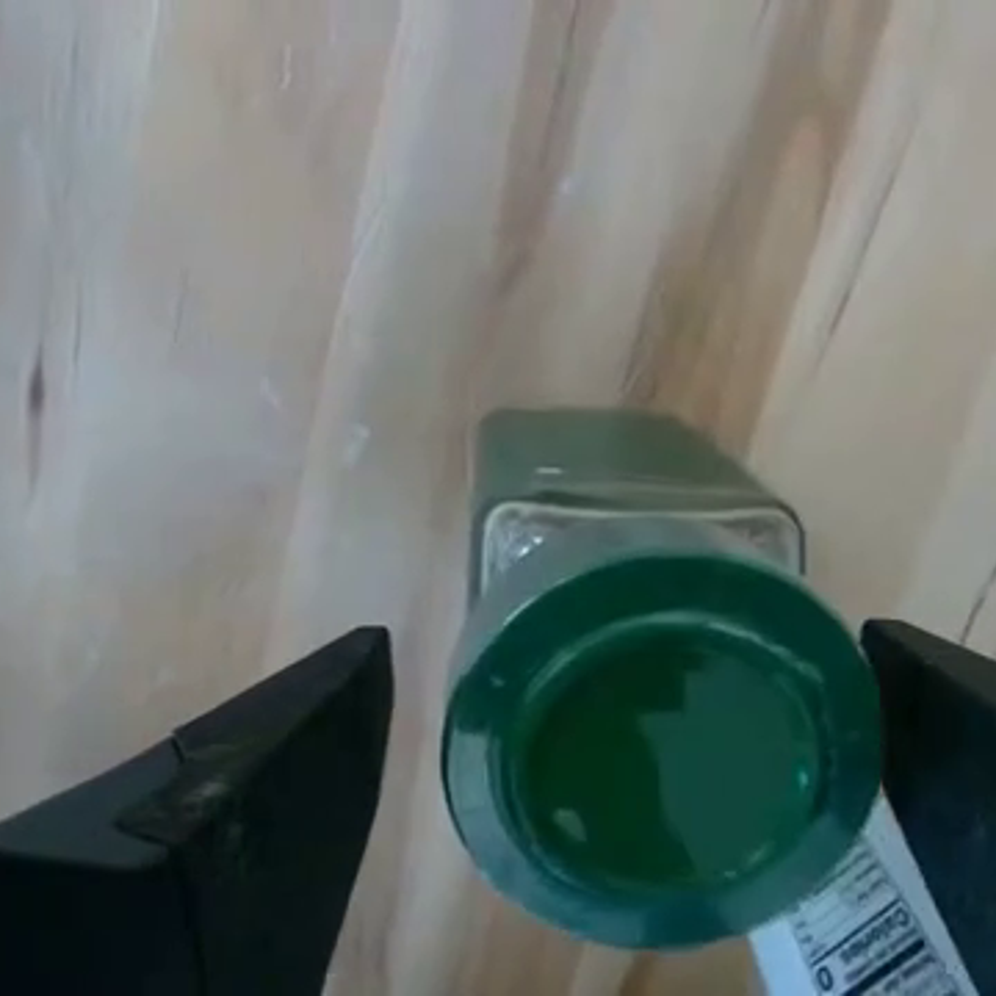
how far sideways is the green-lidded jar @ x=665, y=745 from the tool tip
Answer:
0.3 cm right to line up with the green-lidded jar @ x=665, y=745.
